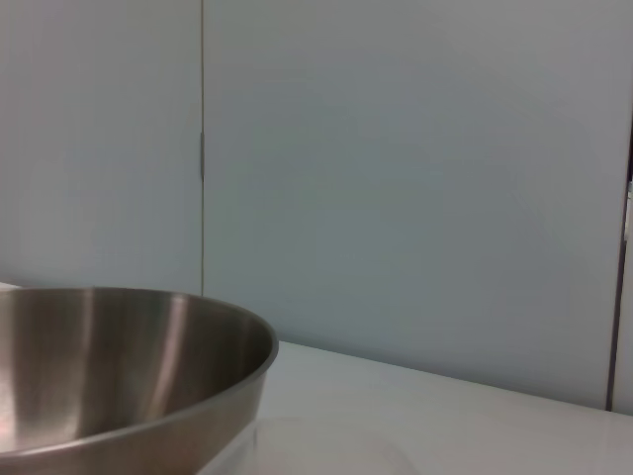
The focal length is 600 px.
Question: Compute the depth of the spot at pixel x=234, y=266 in camera coordinates. Use cm. Leave out the unit.
Answer: 62.5

Question: Is the spot at pixel x=593, y=179 nearer to the camera than the spot at pixel x=33, y=392, or the other way round?
Answer: spot at pixel x=33, y=392

Question: From this vantage point, how far off is the spot at pixel x=371, y=276 in cm? Leave out the unit.
Answer: 55.2

